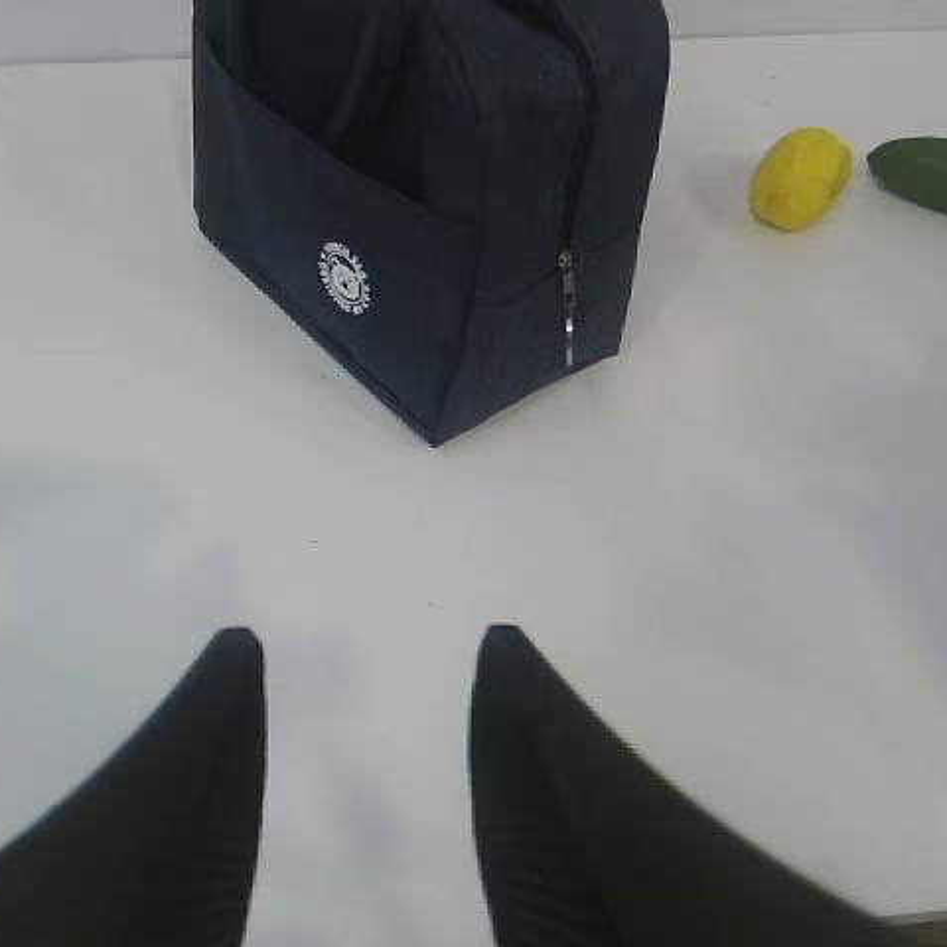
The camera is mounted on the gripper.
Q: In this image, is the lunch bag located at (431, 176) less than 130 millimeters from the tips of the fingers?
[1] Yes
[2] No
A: [2]
